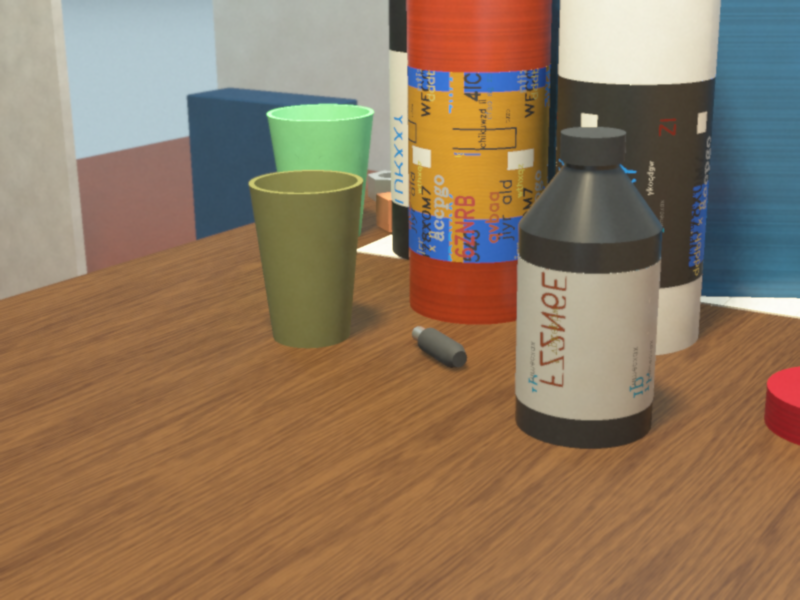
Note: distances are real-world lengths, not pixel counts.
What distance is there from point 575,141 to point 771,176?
264 mm

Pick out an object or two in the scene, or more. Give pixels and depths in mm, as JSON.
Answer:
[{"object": "plug", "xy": [440, 347], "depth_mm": 673}, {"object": "cup", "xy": [308, 252], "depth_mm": 684}]

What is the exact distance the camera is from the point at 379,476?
21.46 inches

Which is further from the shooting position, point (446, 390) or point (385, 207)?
point (385, 207)

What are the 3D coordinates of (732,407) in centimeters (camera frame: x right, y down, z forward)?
(17.1, 5.5, 61.6)

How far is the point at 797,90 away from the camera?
744mm

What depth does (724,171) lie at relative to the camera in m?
0.764

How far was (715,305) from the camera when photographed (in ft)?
2.545

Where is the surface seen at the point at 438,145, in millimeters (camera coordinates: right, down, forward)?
(23, -93, 720)

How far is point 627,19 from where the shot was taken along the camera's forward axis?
0.634 meters

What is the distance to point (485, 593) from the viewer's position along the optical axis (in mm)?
450

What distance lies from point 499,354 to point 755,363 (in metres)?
0.144

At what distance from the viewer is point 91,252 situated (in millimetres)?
4375

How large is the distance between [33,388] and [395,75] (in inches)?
13.73

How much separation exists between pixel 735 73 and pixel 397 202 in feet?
0.851

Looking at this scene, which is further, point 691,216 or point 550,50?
point 550,50

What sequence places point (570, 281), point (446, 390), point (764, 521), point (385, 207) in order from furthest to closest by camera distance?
point (385, 207)
point (446, 390)
point (570, 281)
point (764, 521)

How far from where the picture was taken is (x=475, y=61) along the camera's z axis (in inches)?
27.43
